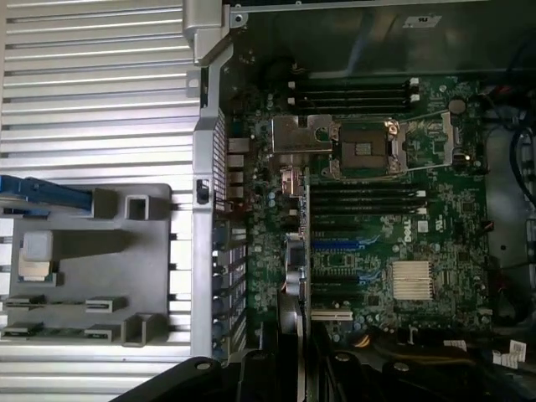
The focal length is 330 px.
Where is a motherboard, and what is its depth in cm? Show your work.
Pixel: (394, 175)
Edge pixels: (246, 217), (485, 202)
Apparent span = √((485 - 246)² + (217 - 202)²) = 239 px
Real span ≈ 28.7 cm
Depth = focal length · real span / apparent span = 330 · 28.7 / 239 = 39.6 cm
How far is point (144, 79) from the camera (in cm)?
45.9
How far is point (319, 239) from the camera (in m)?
0.401
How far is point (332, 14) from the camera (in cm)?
28.9
